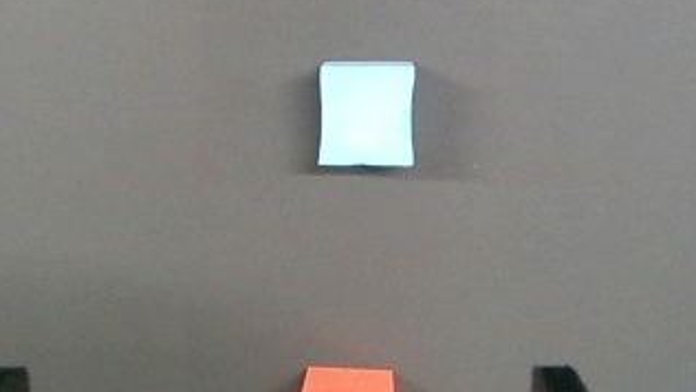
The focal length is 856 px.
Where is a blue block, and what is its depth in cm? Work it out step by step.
Location: (366, 113)
Endpoints: (366, 62), (366, 171)
Span in the image = 171 - 62 = 109 px
Real span ~ 7.3 cm
Depth = focal length * real span / span in the image = 856 * 7.3 / 109 = 57.3 cm
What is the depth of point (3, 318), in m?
0.623
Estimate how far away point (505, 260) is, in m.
0.597
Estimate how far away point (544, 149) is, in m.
0.590
